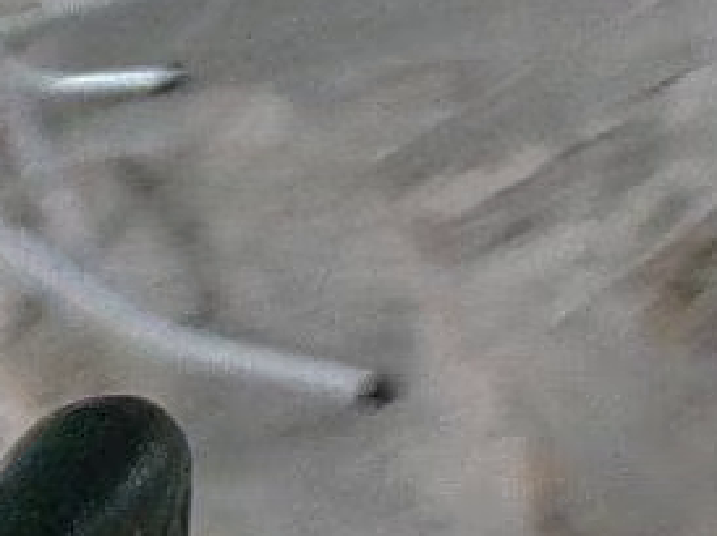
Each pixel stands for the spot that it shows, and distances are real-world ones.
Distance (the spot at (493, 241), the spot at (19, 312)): 456mm
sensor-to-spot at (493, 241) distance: 1062mm
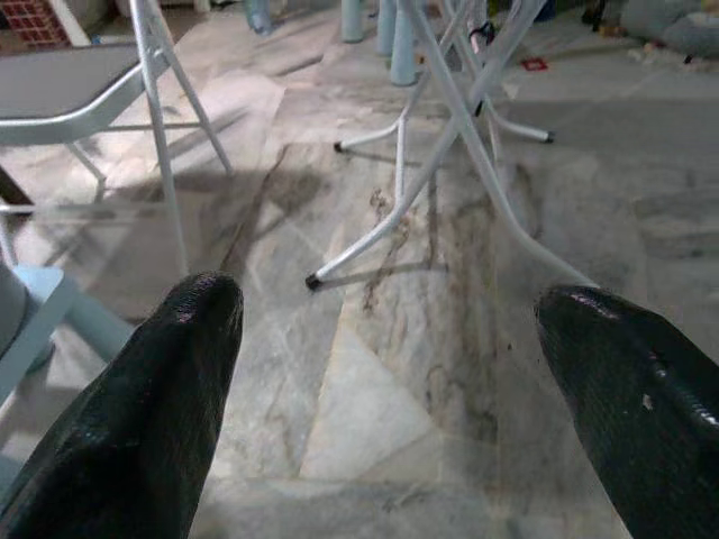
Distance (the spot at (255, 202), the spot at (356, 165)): 284mm
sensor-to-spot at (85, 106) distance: 729mm
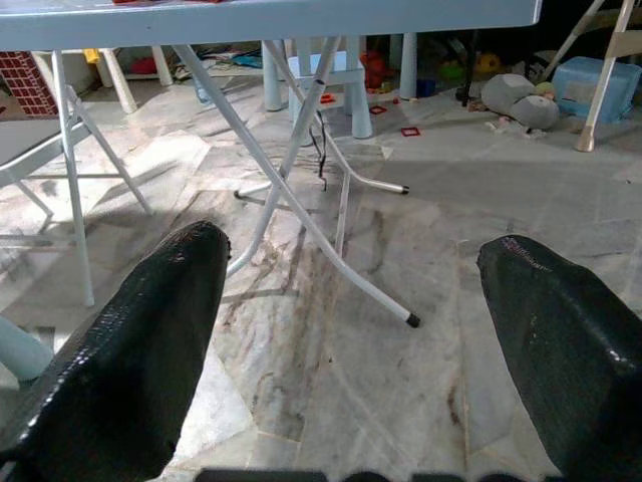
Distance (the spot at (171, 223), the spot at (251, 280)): 403mm
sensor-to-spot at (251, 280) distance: 1114mm
